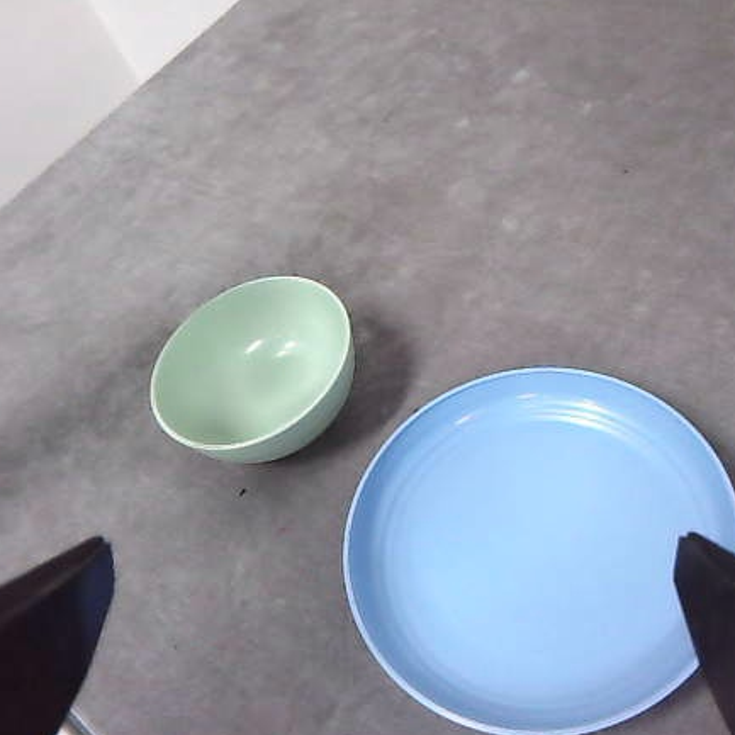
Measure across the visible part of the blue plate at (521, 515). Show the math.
True size ≈ 19.7 cm
Opposite edges: (467, 725), (607, 377)
Size in the image = √((607 − 467)² + (725 − 377)²) = 375 px
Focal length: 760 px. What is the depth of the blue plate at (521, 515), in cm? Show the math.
Distance from the camera = focal length × true size ÷ size in the image = 760 × 19.7 ÷ 375 = 39.9 cm
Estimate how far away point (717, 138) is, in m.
0.552
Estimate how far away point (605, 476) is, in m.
0.418
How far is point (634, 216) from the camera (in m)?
0.531
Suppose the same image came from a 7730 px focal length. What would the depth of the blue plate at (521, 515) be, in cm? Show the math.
Distance from the camera = focal length × true size ÷ size in the image = 7730 × 19.7 ÷ 375 = 406.1 cm
